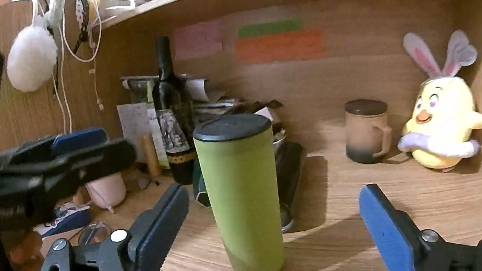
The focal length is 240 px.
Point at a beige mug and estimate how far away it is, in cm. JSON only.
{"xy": [367, 131], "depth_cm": 43.0}
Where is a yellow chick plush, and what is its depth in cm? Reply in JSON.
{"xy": [443, 123], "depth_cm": 33.2}
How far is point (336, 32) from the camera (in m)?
0.475
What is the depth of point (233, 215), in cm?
18.8
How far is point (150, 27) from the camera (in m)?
0.493
